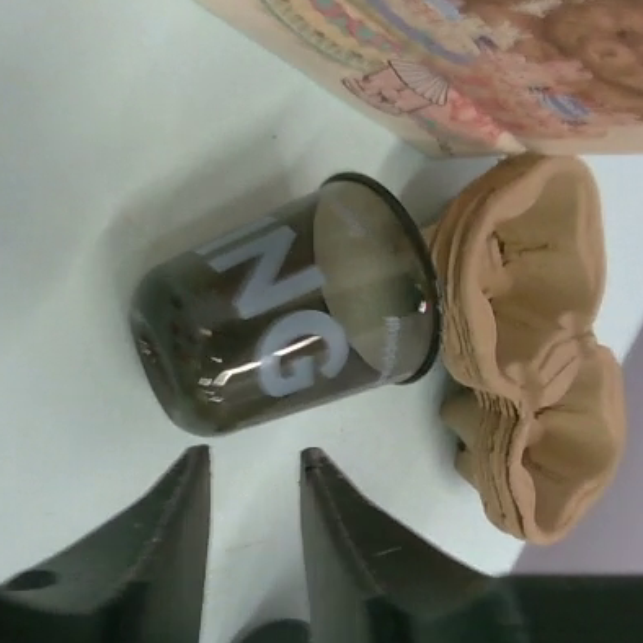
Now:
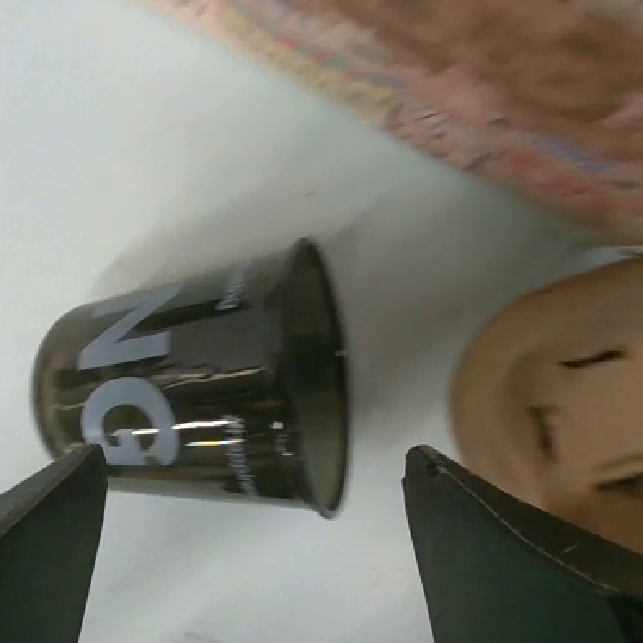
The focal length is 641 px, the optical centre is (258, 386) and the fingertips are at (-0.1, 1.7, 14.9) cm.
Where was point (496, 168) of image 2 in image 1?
[430, 112]
